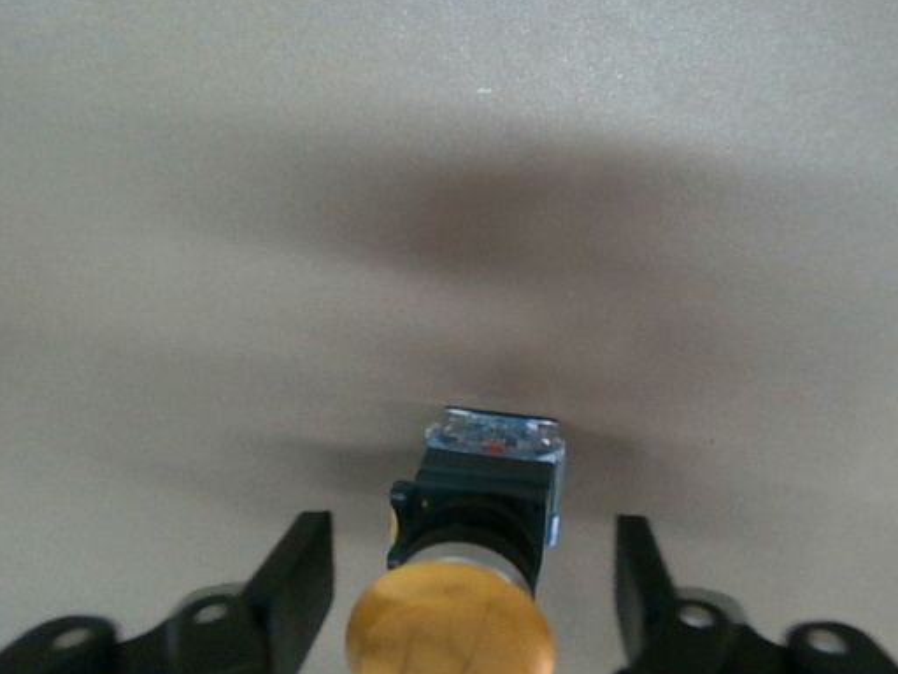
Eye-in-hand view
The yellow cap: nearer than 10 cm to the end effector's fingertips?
yes

